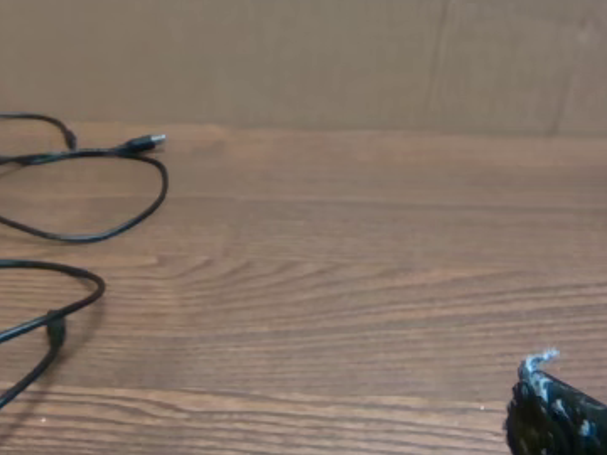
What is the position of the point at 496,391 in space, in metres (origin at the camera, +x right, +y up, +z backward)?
(0.106, -0.091, -0.320)

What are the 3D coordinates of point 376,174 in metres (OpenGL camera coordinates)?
(0.068, 0.051, -0.530)

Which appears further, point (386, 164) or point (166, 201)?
point (386, 164)

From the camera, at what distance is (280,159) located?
1.793 feet

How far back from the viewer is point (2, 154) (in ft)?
1.715

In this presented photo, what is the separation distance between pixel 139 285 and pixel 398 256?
0.191 m

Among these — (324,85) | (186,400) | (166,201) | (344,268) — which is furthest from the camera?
(324,85)

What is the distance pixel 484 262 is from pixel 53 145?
1.399ft

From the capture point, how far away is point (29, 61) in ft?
1.872

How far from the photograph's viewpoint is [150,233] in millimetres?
424

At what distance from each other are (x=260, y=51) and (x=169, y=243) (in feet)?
0.866

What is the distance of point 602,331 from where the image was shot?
36.8 centimetres

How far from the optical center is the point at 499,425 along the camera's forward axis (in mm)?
301

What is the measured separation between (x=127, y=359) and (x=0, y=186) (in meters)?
0.256

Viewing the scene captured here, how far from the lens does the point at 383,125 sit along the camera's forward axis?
626 millimetres

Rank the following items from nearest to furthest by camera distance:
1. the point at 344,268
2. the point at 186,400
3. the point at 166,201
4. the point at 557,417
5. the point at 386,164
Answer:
1. the point at 557,417
2. the point at 186,400
3. the point at 344,268
4. the point at 166,201
5. the point at 386,164

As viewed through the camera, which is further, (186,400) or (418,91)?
(418,91)

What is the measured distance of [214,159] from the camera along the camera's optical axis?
539 millimetres

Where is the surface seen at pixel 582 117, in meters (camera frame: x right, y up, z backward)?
(0.307, 0.123, -0.630)

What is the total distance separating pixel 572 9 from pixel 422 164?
22.1 centimetres

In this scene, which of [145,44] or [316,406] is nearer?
[316,406]

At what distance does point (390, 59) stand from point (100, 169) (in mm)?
322

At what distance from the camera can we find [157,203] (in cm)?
46.1
